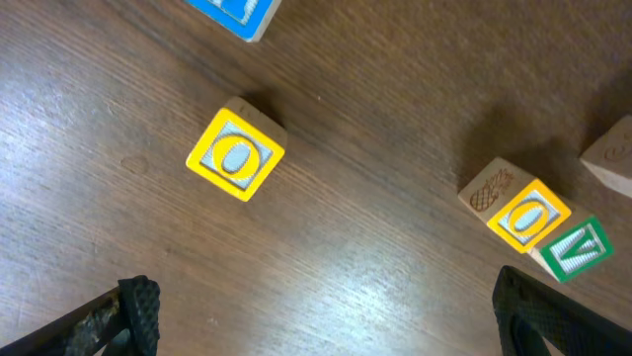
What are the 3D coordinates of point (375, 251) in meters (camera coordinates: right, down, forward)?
(0.035, 0.043, 0.190)

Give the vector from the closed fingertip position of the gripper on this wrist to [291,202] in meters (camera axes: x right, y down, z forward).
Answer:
(-0.012, -0.021, 0.079)

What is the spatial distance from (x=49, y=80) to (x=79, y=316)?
0.418 ft

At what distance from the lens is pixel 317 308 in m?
0.205

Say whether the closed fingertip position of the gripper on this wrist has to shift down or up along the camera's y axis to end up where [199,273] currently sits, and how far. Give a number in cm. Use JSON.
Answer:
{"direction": "down", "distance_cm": 2.2}

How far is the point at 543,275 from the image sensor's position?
20.5 cm

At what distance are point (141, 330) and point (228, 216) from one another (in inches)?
3.76

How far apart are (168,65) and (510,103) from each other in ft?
0.540

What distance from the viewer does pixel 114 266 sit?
0.184 meters

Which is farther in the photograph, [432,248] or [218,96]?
[432,248]

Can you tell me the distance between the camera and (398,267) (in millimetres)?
196

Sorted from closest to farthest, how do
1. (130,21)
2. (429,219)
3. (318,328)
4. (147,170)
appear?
(130,21) < (147,170) < (429,219) < (318,328)

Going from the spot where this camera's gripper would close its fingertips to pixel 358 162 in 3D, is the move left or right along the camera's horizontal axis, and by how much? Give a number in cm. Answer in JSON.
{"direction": "right", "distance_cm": 2.3}

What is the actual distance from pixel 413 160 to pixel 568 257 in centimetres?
9.2

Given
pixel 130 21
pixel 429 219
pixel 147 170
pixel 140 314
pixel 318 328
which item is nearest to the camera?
pixel 140 314

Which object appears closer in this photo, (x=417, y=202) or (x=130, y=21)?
(x=130, y=21)

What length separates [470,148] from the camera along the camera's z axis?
0.167 m

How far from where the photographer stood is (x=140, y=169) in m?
0.162

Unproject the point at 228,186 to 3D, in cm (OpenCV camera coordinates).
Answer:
(-3.7, 0.3, 13.5)

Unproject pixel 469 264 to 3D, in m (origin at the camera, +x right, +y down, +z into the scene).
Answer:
(0.095, 0.053, 0.198)

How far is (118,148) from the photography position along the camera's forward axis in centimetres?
15.7

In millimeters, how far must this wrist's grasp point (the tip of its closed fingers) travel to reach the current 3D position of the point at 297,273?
101

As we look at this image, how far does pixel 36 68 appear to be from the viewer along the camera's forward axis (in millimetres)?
141

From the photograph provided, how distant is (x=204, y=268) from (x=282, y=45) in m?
0.131

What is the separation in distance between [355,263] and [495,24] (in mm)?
143

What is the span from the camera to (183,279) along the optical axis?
191mm

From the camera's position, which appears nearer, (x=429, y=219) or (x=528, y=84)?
(x=528, y=84)
